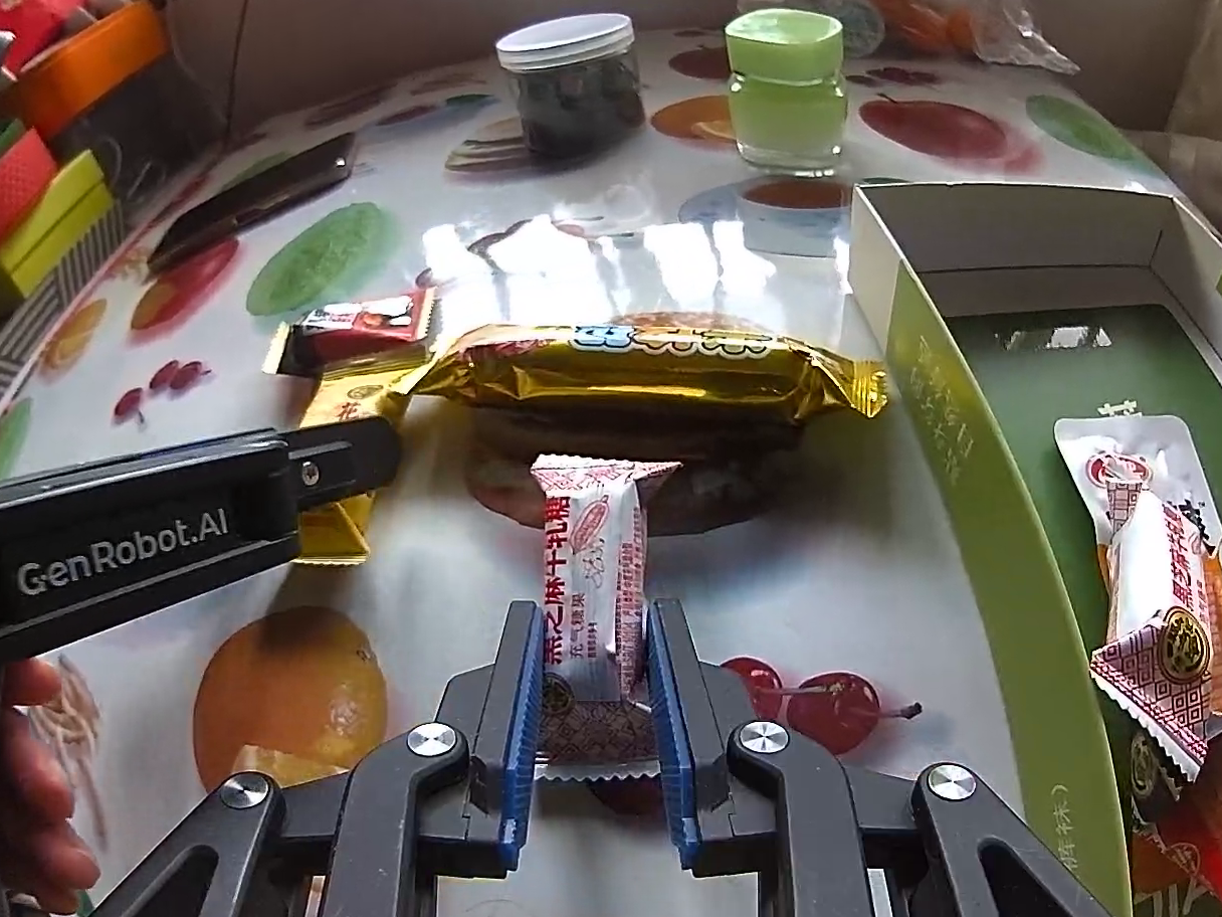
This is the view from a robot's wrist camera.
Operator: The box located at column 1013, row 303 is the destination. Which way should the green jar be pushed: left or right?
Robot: right
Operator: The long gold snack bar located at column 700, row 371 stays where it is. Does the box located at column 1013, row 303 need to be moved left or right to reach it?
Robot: left
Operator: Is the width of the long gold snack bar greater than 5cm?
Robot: no
